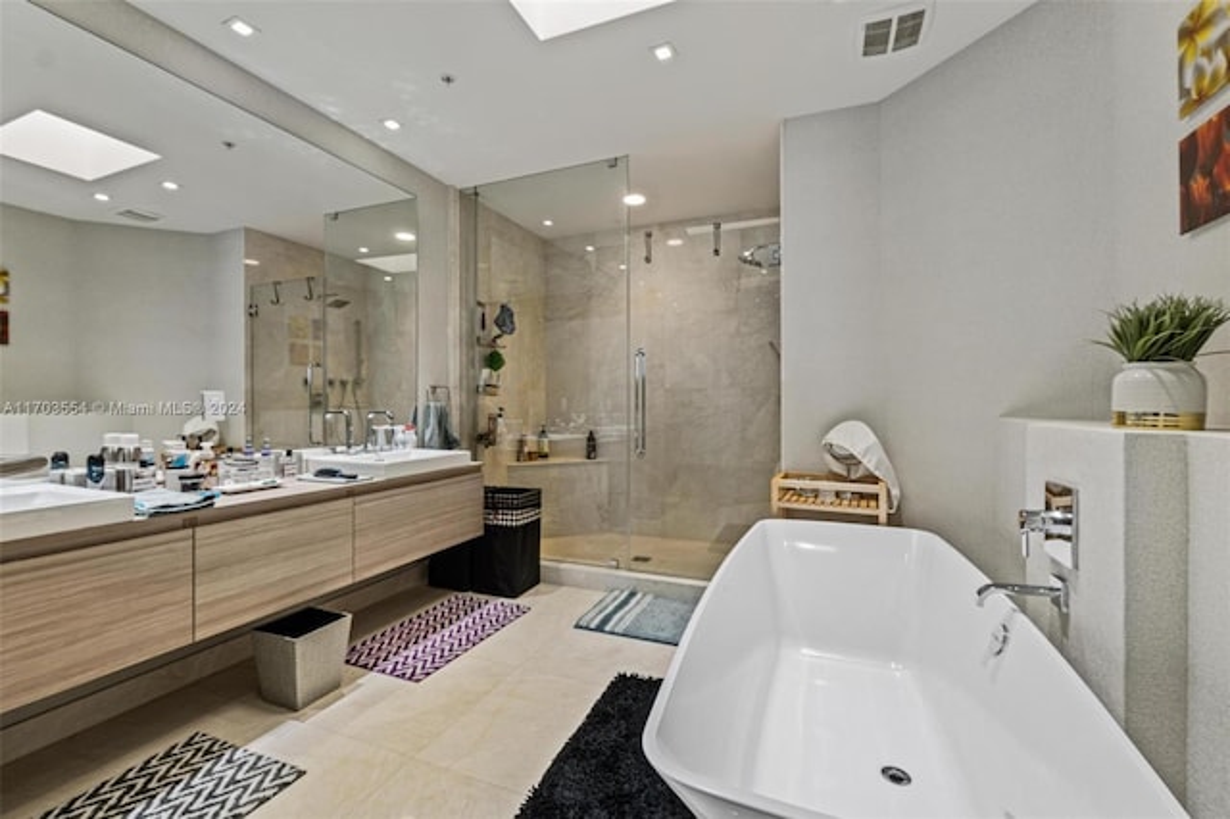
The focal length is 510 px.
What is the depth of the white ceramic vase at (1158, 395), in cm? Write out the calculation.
Endpoints: (1110, 395), (1207, 395)
Actual size ≈ 22.7 cm
Size in the image = 1207 - 1110 = 97 px
Depth = focal length * actual size / size in the image = 510 * 22.7 / 97 = 119.4 cm
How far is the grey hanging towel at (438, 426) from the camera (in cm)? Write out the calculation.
Endpoints: (417, 438), (458, 438)
Actual size ≈ 26.9 cm
Size in the image = 458 - 417 = 41 px
Depth = focal length * actual size / size in the image = 510 * 26.9 / 41 = 334.6 cm
